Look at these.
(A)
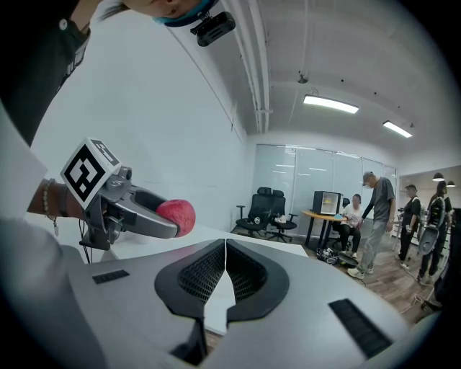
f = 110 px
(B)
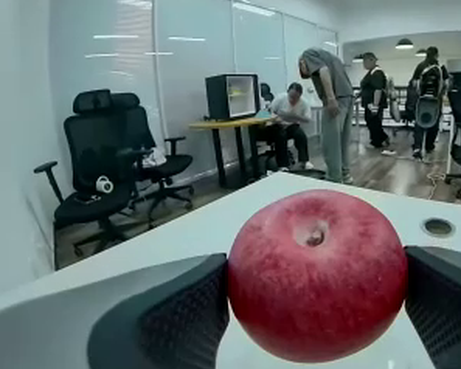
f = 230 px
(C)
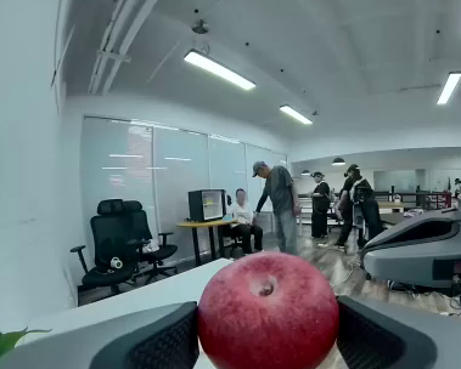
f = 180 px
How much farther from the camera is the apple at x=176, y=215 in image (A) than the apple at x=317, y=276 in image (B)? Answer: 8.9cm.
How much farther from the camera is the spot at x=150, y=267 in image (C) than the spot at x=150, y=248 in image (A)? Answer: 210.1cm.
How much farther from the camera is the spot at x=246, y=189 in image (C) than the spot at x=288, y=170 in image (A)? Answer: 167.4cm.
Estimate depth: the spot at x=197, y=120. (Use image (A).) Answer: 88.6cm.
